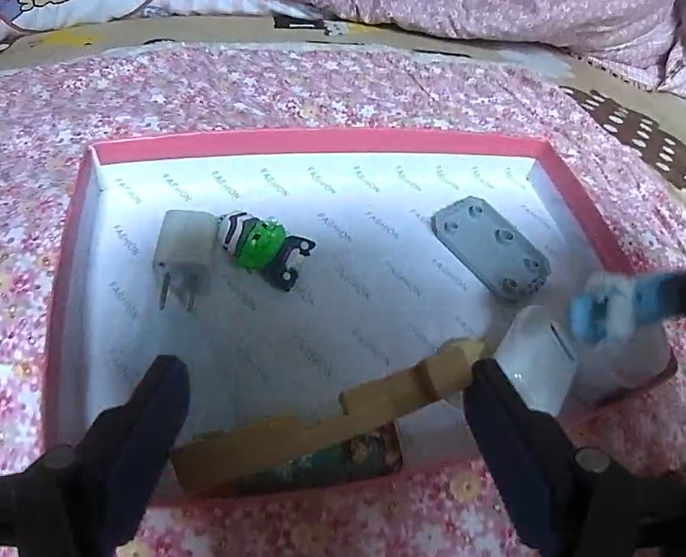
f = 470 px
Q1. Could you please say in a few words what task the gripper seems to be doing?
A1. Handling a wooden piece over a box

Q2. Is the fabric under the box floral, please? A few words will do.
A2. Yes, it is floral.

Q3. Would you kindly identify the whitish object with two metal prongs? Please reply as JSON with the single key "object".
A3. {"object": "plug adapter"}

Q4. Distance from camera: which is greater, the white plug adapter @ (x=183, y=246) or the spot @ (x=492, y=250)?
A4. the spot @ (x=492, y=250)

